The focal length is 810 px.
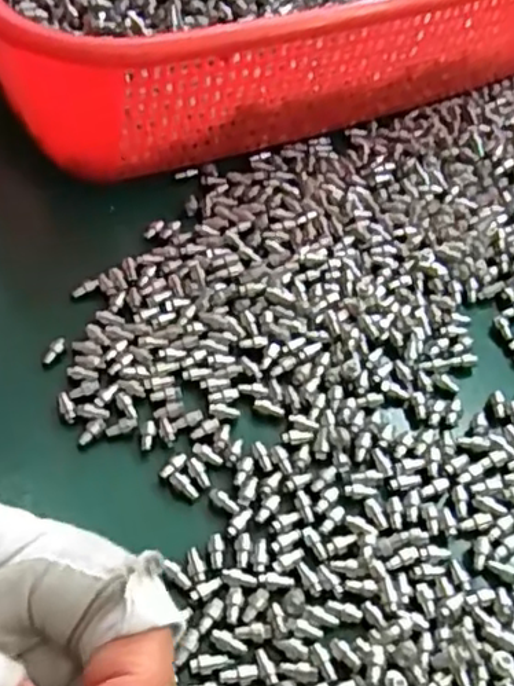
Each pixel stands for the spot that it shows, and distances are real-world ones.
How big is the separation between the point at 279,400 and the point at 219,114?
0.11 metres

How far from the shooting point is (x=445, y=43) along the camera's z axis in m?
0.33

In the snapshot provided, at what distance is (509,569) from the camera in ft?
0.77

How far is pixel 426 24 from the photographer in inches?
12.46

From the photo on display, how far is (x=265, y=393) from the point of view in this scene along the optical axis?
0.26m

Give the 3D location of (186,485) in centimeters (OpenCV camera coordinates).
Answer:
(-2.1, 4.2, 23.6)

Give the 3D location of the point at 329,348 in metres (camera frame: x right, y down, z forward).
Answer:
(0.024, 0.002, 0.275)

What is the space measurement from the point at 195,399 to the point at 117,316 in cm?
4.1

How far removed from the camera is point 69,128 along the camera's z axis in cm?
28.2

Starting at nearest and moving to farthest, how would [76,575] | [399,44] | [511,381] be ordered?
[76,575] < [511,381] < [399,44]

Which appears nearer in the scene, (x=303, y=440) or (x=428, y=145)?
(x=303, y=440)

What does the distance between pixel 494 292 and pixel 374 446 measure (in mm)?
86

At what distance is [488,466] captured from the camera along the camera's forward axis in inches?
10.08

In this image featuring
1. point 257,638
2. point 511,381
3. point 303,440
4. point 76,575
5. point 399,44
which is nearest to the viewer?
point 76,575

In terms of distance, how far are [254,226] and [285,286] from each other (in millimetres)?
33

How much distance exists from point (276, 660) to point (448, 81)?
25.8cm

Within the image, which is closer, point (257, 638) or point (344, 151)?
point (257, 638)

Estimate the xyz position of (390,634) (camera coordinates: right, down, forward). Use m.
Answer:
(0.035, 0.077, 0.215)

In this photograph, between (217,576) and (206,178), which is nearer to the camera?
(217,576)

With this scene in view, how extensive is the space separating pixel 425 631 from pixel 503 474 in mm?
60

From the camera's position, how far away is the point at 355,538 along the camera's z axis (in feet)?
0.77

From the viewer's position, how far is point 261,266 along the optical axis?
0.29m

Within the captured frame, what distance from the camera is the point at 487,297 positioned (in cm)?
30.2
